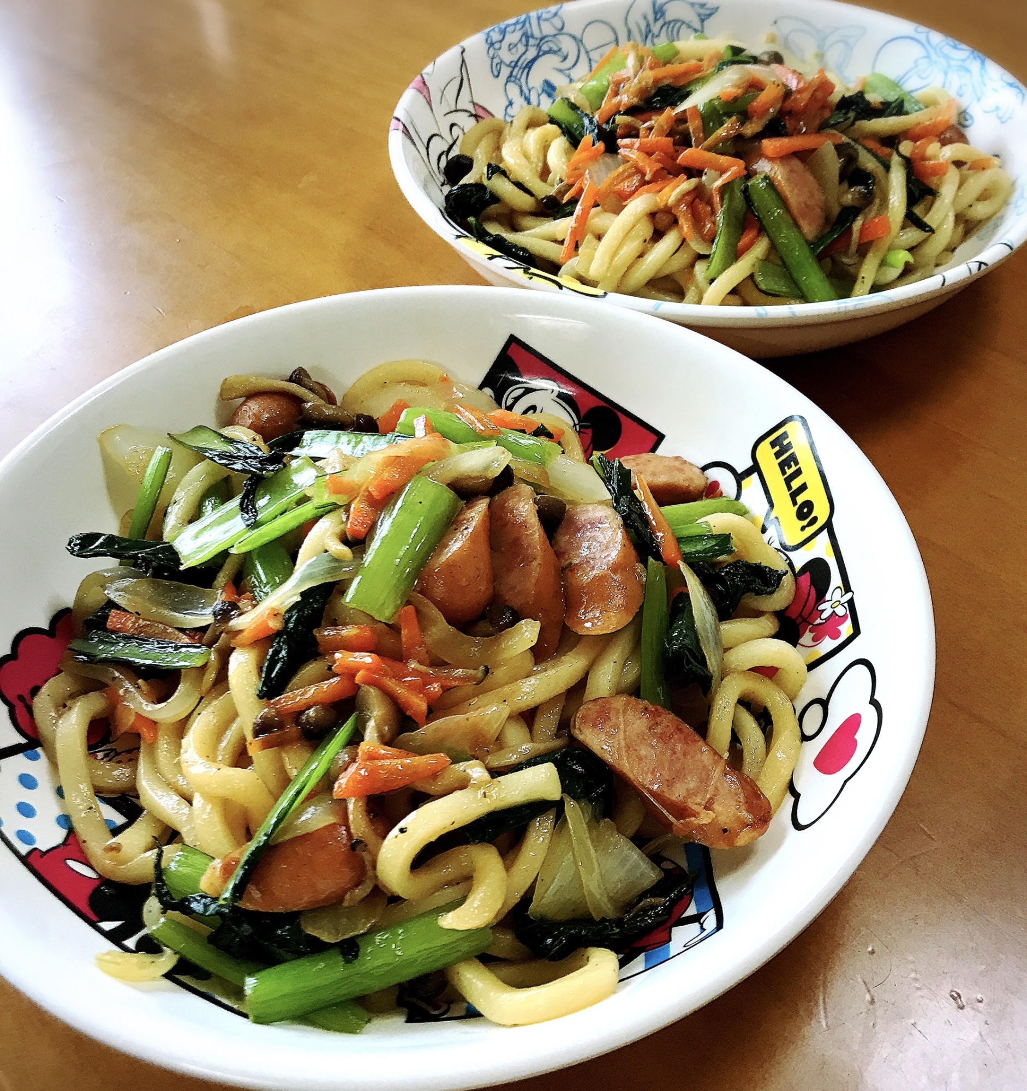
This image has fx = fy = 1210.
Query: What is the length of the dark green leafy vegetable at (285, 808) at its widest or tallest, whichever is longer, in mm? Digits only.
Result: 49
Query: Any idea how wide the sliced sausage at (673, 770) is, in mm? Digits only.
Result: 18
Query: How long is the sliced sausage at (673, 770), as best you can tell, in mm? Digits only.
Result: 47
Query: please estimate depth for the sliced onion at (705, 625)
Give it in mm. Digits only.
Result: 283
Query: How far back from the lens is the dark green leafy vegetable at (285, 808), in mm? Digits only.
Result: 254
